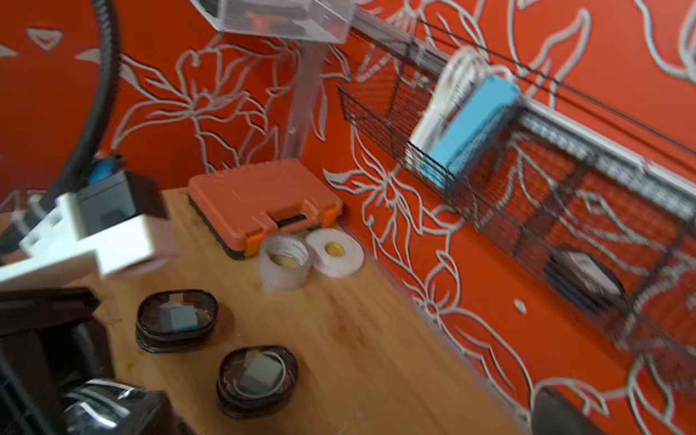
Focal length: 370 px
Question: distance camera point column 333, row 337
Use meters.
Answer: 0.620 meters

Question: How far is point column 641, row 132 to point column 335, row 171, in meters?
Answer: 0.601 meters

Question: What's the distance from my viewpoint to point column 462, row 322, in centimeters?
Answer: 70.0 centimeters

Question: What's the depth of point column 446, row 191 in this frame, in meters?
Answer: 0.488 meters

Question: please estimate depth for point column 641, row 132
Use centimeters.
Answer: 43.4 centimeters

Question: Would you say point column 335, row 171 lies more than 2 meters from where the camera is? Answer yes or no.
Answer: no

